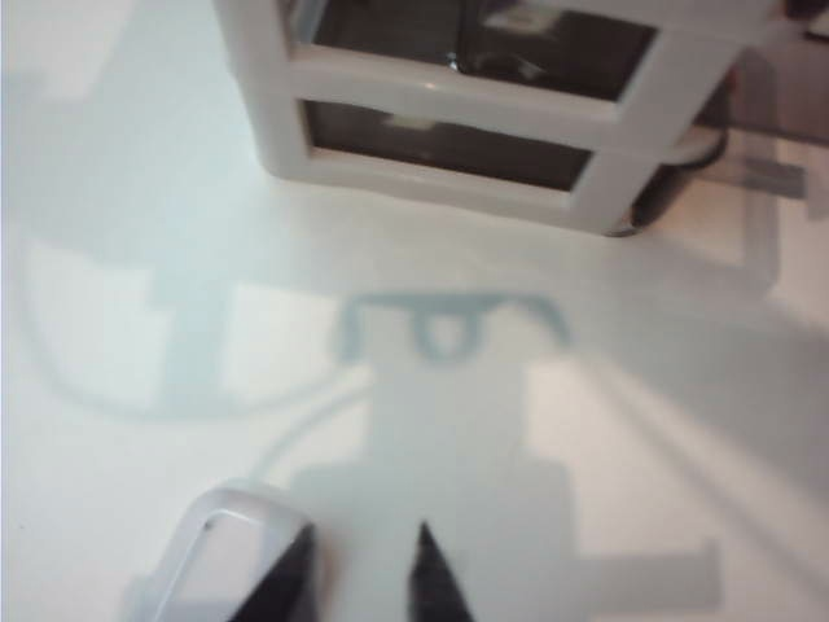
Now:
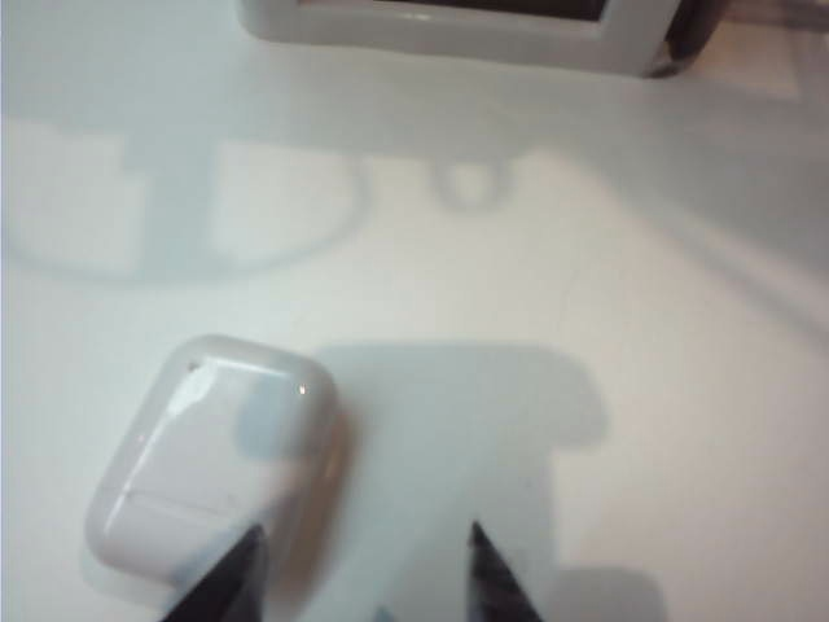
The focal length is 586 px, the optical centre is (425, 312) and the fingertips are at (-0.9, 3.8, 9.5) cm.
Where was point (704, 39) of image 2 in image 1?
[660, 211]
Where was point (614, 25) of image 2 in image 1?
[584, 197]
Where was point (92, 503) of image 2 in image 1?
out of view
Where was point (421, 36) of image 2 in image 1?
[417, 191]
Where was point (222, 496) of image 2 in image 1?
out of view
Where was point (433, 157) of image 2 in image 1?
[416, 305]
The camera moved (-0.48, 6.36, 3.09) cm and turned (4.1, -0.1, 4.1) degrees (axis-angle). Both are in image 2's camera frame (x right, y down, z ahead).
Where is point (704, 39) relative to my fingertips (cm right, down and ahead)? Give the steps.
Match in image 1: (660, 211)
Lens distortion: small
With the camera's turn undone = (660, 211) rotated by (-4.1, 0.1, -4.1) degrees = (652, 237)
Disparity in y = 237 - 39 = 198 px
Pixels from centre = 237 - 312 = -75 px
Depth = (focal length * move down - pixels from centre * move ahead) / disparity = (586 * 6.36 - (-75) * 3.09) / 198 = (3726.96 - (-231.75)) / 198 = 3958.71 / 198 = 20.0 cm
Right of the camera = (x - centre x) * depth / focal length = (704 - 425) * 20.0 / 586 = 9.5 cm
Down from the camera = (y - centre y) * depth / focal length = (39 - 312) * 20.0 / 586 = -9.3 cm
Offset = (right, down, depth) - fingertips = (9.5, -9.3, 20.0) - (-0.9, 3.8, 9.5) = (10.4, -13.1, 10.5) cm
If I closed now, would that point be between the fingertips? no
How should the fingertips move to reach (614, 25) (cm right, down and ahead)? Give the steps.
Match in image 1: (584, 197)
Lens distortion: small
With the camera's turn undone = (584, 197) rotated by (-4.1, 0.1, -4.1) degrees = (576, 229)
Disparity in y = 229 - 25 = 204 px
Pixels from centre = 229 - 312 = -83 px
Depth = (focal length * move down - pixels from centre * move ahead) / disparity = (586 * 6.36 - (-83) * 3.09) / 204 = (3726.96 - (-256.47)) / 204 = 3983.43 / 204 = 19.5 cm
Right of the camera = (x - centre x) * depth / focal length = (614 - 425) * 19.5 / 586 = 6.3 cm
Down from the camera = (y - centre y) * depth / focal length = (25 - 312) * 19.5 / 586 = -9.6 cm
Offset = (right, down, depth) - fingertips = (6.3, -9.6, 19.5) - (-0.9, 3.8, 9.5) = (7.2, -13.4, 10.0) cm
If I closed now, would that point be between the fingertips? no
